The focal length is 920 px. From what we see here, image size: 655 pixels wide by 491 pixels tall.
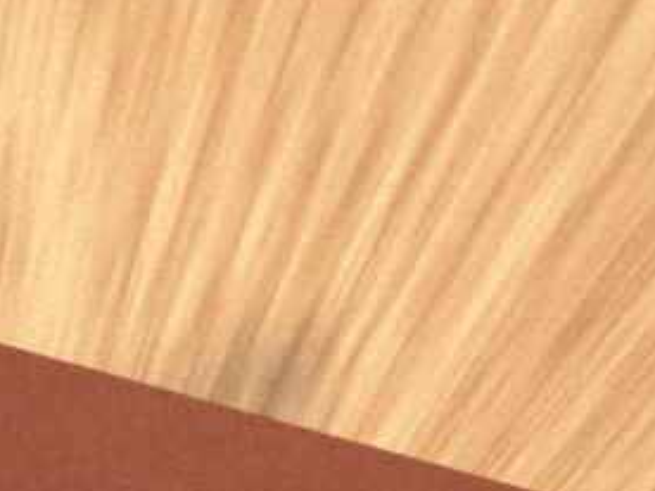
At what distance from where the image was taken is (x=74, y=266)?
6.97 inches

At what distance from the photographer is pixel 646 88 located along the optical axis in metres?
0.160

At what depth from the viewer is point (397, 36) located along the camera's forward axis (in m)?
0.154

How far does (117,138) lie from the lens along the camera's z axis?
0.532 ft

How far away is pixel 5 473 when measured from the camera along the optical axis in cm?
154.7

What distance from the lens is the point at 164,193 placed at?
0.168m

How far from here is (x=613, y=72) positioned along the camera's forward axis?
158 mm
